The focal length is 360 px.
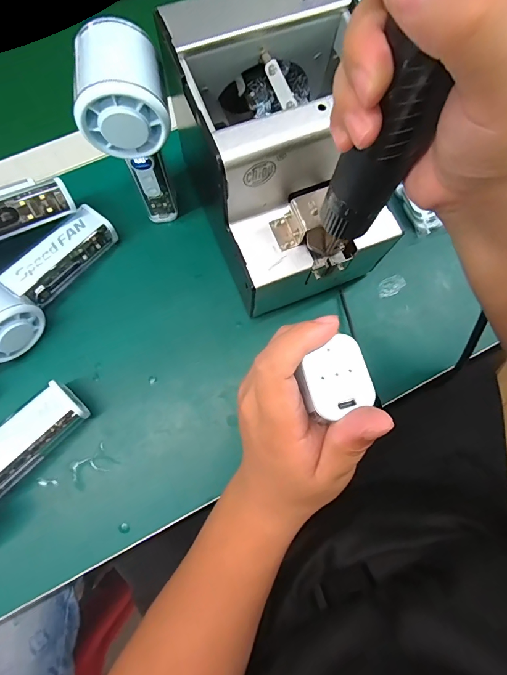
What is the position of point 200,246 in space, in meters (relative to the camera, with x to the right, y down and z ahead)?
(-0.052, -0.089, 0.353)

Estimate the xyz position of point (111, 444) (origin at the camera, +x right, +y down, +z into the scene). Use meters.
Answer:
(-0.121, 0.092, 0.307)

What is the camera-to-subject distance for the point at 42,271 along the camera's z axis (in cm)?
30.5

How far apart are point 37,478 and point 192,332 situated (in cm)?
17.8

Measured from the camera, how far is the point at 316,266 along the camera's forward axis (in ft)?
0.88

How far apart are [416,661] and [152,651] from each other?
15.1cm

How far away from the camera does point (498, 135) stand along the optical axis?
4.86 inches

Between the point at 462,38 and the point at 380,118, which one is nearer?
the point at 462,38

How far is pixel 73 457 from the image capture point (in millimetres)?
302

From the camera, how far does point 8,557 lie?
299 millimetres

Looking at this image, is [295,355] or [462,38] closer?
[462,38]

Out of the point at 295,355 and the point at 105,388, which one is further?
the point at 105,388

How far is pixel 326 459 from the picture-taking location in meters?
0.18

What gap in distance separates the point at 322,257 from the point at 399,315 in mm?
122

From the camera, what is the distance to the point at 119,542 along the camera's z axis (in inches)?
11.38

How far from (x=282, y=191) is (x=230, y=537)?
0.24 meters

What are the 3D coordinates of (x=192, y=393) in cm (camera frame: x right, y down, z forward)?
(-5.5, 5.0, 32.0)

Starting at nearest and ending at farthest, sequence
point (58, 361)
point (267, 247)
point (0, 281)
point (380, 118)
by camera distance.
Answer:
point (380, 118) < point (267, 247) < point (0, 281) < point (58, 361)

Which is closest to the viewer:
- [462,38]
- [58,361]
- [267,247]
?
[462,38]

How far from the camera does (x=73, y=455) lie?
0.30m

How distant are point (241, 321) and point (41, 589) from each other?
0.28 m

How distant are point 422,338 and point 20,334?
1.163 ft

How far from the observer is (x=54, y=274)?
0.31 m
